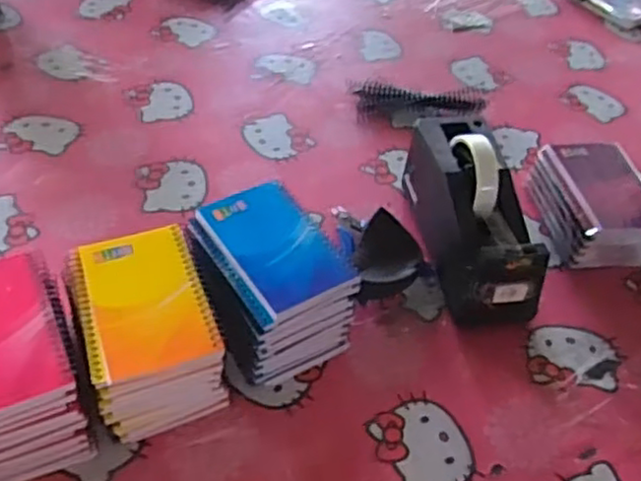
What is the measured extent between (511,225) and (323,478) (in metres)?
0.280

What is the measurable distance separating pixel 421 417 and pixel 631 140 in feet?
1.611

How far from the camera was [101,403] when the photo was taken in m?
0.489

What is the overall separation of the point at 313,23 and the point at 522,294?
55.1 cm

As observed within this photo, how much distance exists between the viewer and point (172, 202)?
0.711 metres

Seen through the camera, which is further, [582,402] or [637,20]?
[637,20]

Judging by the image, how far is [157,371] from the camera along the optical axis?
1.602 ft

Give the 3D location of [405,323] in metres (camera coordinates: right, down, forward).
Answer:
(0.076, 0.075, 0.620)

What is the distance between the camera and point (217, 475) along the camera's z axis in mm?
520

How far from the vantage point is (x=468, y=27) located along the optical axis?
1.022 metres

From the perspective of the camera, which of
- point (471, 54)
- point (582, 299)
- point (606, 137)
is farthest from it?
point (471, 54)

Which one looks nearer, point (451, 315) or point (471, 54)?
point (451, 315)

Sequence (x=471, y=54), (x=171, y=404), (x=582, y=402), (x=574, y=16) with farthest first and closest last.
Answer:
(x=574, y=16) → (x=471, y=54) → (x=582, y=402) → (x=171, y=404)

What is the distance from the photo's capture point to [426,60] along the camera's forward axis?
94.6cm

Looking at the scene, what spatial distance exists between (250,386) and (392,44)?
0.580 m

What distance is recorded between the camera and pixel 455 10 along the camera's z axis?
3.442ft

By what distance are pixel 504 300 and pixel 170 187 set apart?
358 mm

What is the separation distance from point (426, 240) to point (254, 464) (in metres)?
0.280

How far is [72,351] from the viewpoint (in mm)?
485

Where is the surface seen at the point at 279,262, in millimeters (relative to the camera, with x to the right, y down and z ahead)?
(-33, 18, 556)

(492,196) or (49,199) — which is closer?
(492,196)

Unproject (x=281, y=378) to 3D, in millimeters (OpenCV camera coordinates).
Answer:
(-33, 116, 579)

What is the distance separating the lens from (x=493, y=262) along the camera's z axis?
58.5 centimetres
